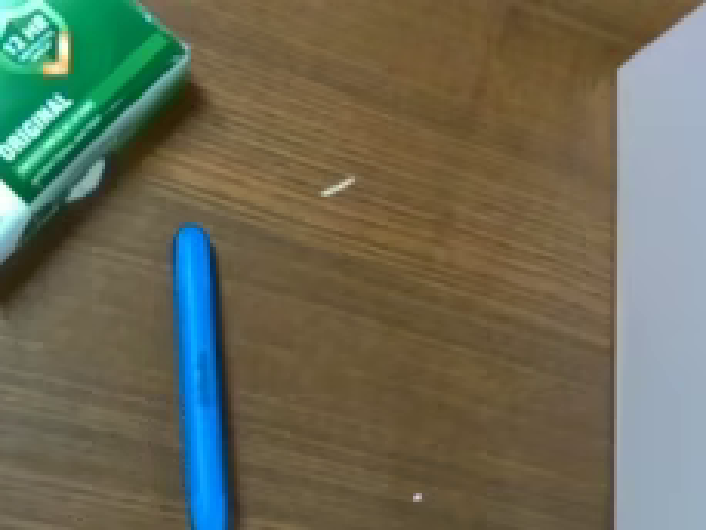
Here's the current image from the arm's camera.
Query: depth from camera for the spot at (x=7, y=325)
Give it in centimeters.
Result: I'd say 28.0 cm.
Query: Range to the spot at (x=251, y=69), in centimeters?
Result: Approximately 31.4 cm.
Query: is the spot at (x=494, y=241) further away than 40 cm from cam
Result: no
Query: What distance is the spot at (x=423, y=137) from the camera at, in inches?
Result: I'd estimate 12.8 in.
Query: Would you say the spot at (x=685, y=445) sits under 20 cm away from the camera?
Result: no
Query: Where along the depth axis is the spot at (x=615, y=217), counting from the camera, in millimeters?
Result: Its depth is about 336 mm.
